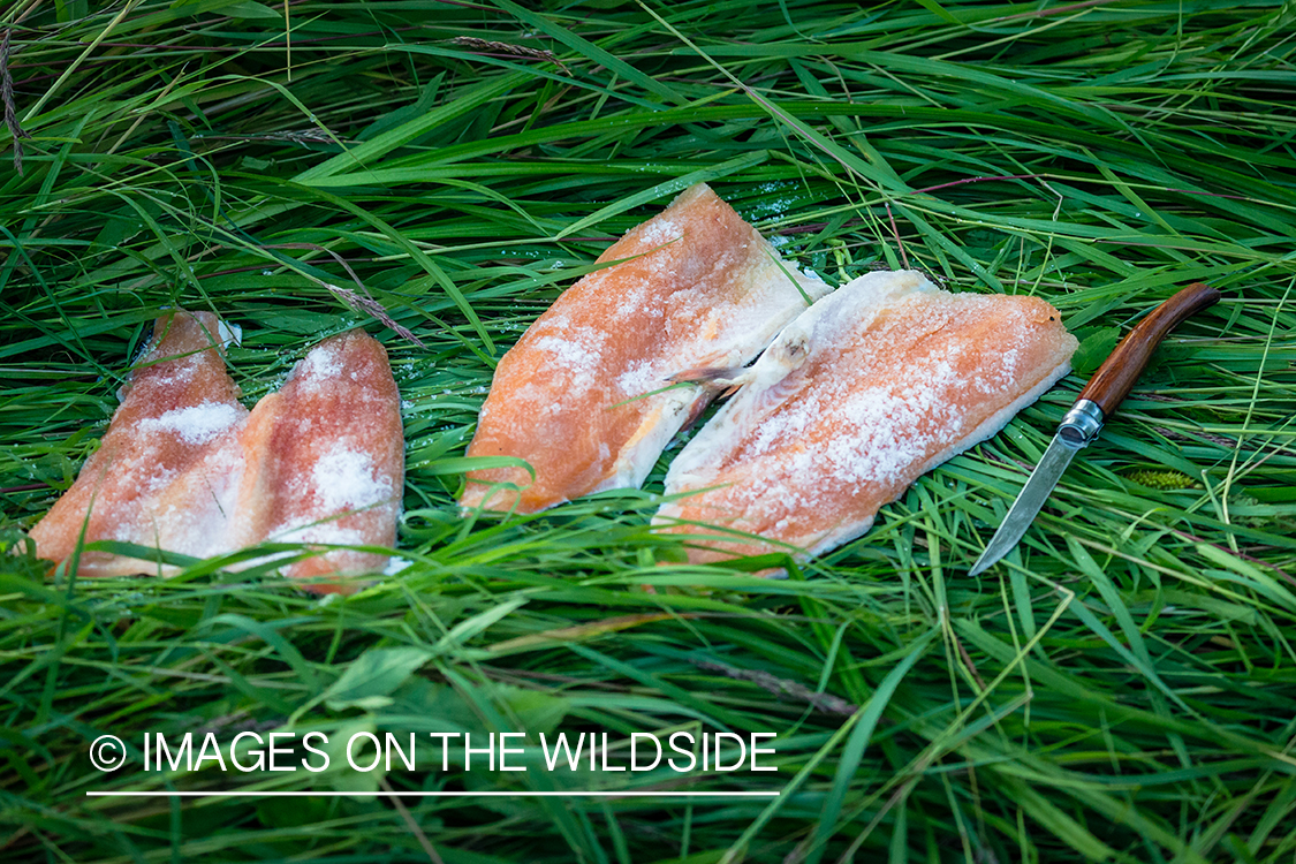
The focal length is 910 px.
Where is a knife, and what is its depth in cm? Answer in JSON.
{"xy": [1092, 412], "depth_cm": 49.4}
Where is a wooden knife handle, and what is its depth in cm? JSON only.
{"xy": [1143, 346], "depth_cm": 51.6}
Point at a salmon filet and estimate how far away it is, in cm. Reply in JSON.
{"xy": [857, 411], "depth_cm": 49.3}
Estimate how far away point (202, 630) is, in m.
0.417
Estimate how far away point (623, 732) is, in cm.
41.3
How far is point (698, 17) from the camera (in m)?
0.619
